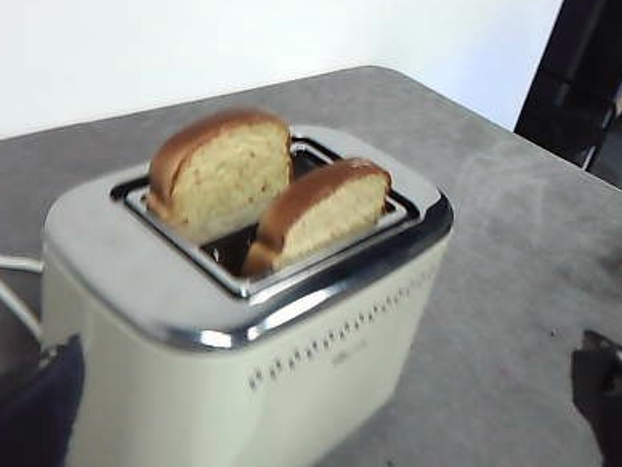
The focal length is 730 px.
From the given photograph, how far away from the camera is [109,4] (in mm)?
797

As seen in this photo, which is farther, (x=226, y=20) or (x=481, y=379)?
(x=226, y=20)

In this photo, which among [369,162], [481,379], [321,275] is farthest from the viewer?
[481,379]

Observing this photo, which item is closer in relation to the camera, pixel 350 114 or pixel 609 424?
pixel 609 424

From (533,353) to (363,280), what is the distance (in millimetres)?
323

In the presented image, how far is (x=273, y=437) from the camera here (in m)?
0.426

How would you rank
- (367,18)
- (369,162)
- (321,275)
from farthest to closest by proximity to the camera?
(367,18) → (369,162) → (321,275)

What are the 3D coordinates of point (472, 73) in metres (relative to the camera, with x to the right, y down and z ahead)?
(0.345, -0.344, 1.540)

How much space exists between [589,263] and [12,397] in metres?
0.795

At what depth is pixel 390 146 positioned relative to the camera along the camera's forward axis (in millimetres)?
973

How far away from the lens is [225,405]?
0.374m

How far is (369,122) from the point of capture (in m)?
1.026

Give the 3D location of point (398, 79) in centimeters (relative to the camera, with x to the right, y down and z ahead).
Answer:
(14.5, -25.6, 119.5)

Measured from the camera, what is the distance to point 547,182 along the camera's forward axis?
3.192 ft

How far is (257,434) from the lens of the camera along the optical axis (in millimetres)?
409

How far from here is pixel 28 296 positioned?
0.602m

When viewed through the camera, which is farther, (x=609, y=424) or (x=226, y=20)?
(x=226, y=20)

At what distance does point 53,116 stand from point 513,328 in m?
0.547

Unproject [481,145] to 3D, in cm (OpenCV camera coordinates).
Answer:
(24.5, -12.7, 103.4)

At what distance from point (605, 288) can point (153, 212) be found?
55.1 centimetres

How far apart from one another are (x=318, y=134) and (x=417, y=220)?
126 millimetres

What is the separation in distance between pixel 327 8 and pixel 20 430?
1033 mm

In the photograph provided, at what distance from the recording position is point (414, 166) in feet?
3.065
